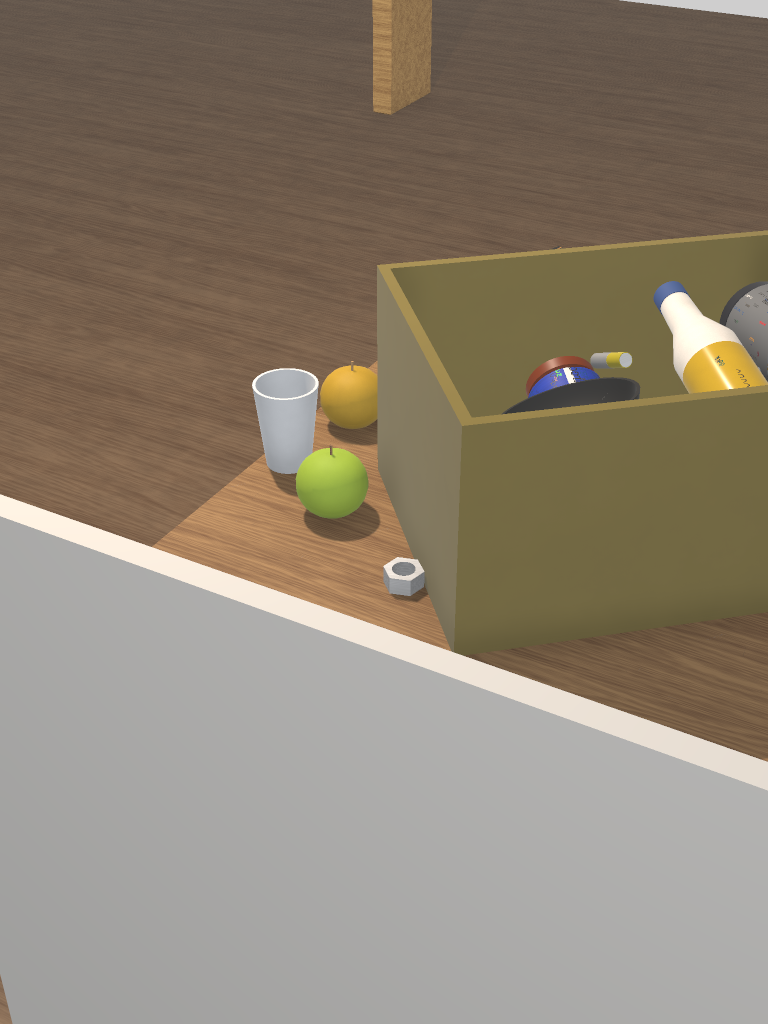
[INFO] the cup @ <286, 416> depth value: 129.6 centimeters
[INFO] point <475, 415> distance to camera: 132.7 centimeters
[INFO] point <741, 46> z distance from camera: 496.2 centimeters
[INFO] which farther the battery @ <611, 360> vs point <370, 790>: the battery @ <611, 360>
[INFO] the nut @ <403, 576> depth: 116.9 centimeters
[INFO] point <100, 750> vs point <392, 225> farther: point <392, 225>
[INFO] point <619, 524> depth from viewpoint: 106.6 centimeters
